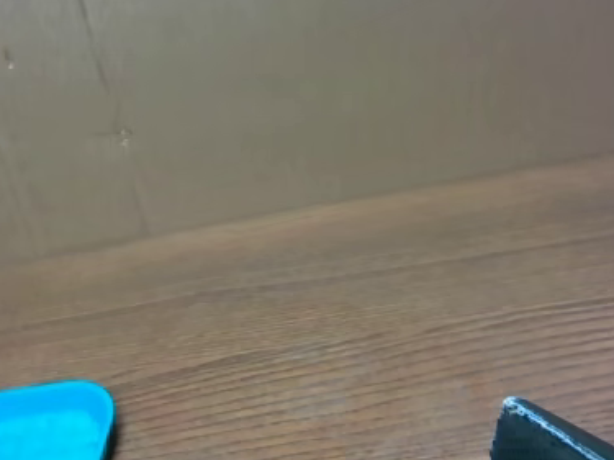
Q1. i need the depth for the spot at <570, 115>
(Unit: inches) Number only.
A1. 23.8

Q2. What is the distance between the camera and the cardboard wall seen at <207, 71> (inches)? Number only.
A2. 21.8

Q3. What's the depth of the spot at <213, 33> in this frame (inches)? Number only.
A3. 21.1

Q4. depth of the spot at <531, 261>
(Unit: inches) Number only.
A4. 18.1

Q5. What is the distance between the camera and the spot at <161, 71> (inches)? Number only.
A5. 21.6

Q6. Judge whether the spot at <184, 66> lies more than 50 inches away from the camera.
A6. No.

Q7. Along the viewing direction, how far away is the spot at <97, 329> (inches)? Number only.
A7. 18.3

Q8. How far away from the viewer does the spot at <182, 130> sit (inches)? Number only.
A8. 22.9

